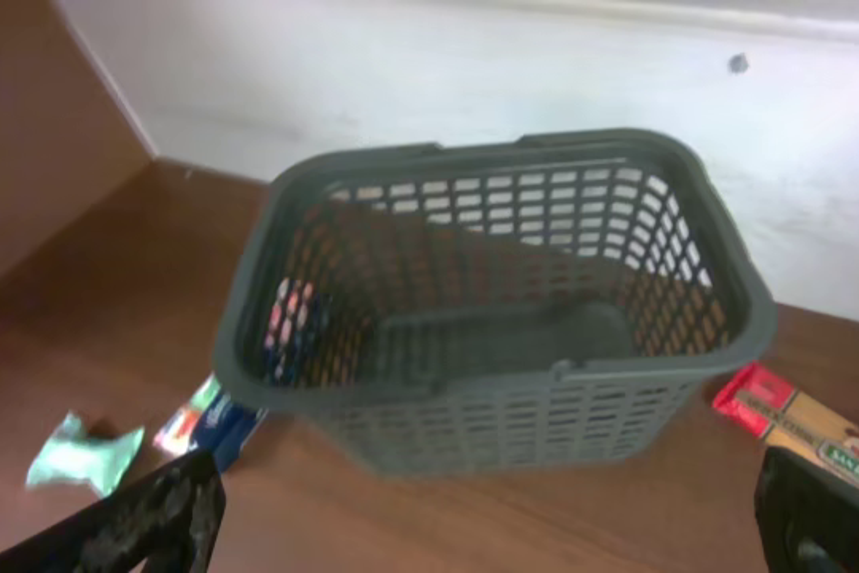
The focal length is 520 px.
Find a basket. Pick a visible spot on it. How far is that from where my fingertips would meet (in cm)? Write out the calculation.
Where the fingertips would meet: pixel (492, 474), depth ≈ 9.5 cm
Basket: pixel (520, 280), depth ≈ 69.7 cm
Ahead = object depth - fingertip depth = 69.7 - 9.5 = 60.2 cm
Right of the fingertips ≈ 3.7 cm
Down from the fingertips ≈ -4.0 cm
Straight-line distance = √(ahead² + right² + down²) = √(60.2² + 3.7² + (-4.0)²) = 60.4 cm
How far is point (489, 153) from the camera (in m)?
0.557
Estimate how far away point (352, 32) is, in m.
0.682
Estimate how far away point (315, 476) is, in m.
0.609
